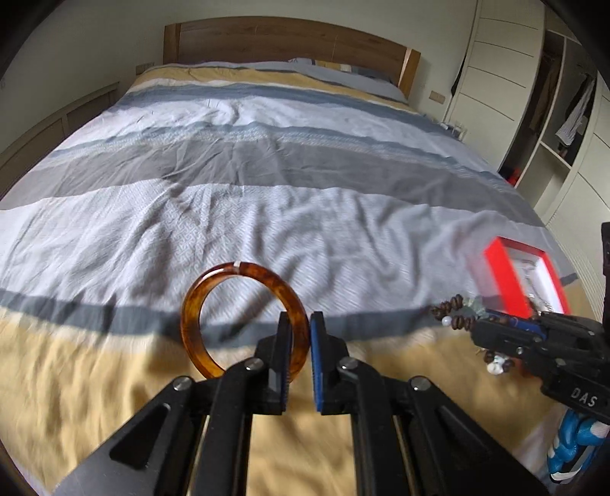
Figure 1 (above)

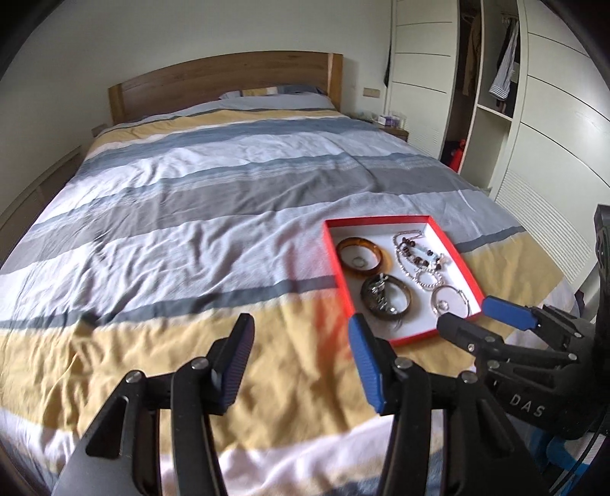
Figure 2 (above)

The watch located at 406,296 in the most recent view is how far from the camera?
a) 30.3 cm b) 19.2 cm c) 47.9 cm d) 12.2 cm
a)
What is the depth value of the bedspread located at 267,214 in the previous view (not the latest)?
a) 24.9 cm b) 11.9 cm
a)
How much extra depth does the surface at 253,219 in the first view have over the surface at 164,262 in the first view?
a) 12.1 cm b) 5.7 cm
b)
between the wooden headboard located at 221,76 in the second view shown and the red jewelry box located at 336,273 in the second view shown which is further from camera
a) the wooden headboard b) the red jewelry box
a)
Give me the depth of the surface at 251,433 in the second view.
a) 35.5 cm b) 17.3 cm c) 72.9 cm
b)
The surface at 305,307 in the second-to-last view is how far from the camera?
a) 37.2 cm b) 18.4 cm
b)
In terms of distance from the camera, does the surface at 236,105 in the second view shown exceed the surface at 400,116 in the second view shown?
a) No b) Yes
a)
